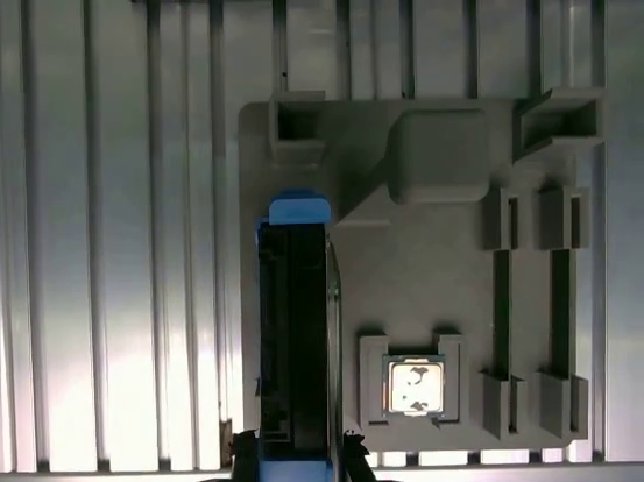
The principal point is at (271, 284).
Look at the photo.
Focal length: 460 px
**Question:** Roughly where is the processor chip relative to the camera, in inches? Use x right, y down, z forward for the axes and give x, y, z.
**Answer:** (3.4, 2.4, 10.8)

